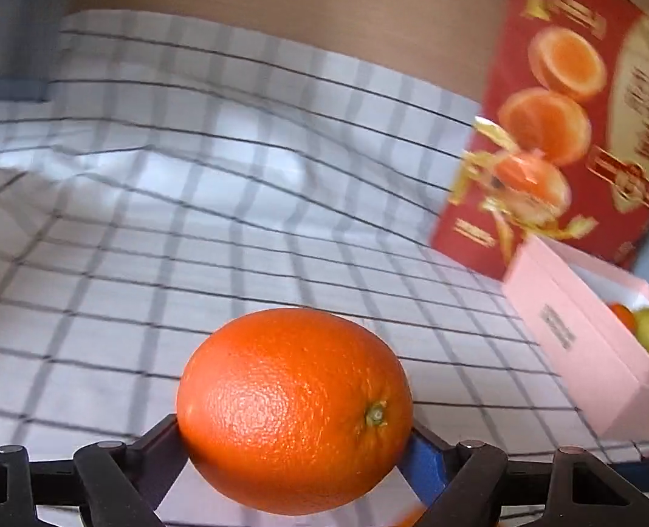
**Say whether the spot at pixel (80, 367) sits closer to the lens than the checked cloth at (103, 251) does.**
Yes

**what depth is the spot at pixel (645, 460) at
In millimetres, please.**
Approximately 182 millimetres.

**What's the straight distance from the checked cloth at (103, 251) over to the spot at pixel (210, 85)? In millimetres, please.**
My estimate is 187 millimetres.

